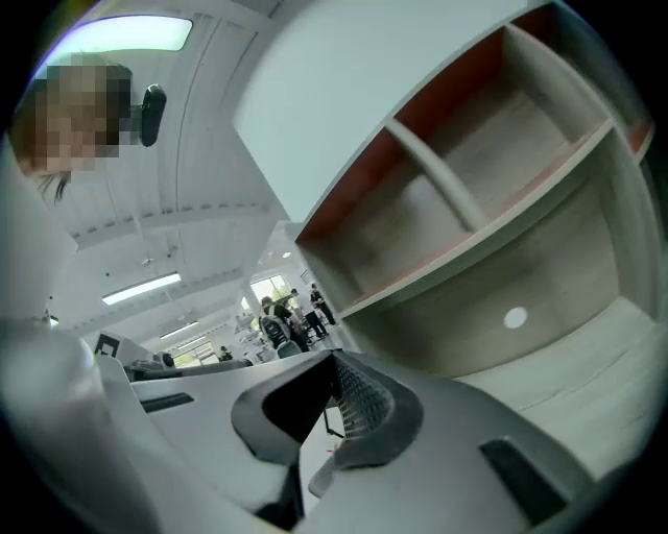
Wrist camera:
- What is the range offset of point (333, 248) behind point (398, 222) (mm)?
= 116
- Which object, point (242, 166) or point (187, 277), has more distance to the camera?
= point (187, 277)
- Can you tell how far point (215, 189) is from the camera (mm)?
= 1581
- Say which is nearer to the lens: point (407, 260) or point (331, 184).
= point (331, 184)
